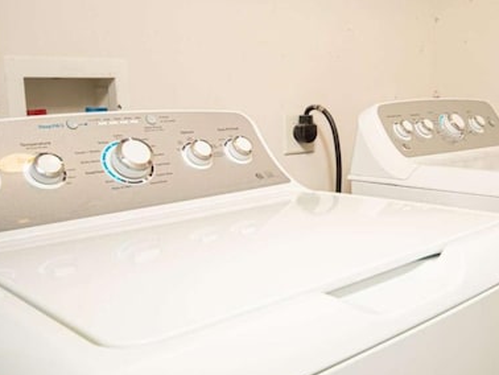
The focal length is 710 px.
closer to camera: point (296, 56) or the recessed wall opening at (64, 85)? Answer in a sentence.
The recessed wall opening at (64, 85) sits closer.
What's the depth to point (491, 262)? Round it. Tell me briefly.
1.1 m from the camera.
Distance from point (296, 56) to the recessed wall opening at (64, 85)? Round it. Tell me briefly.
Somewhere around 0.6 m.
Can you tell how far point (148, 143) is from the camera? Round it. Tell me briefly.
Estimated at 1.3 m.
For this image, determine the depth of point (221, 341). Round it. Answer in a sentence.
The camera is 0.8 m from point (221, 341).
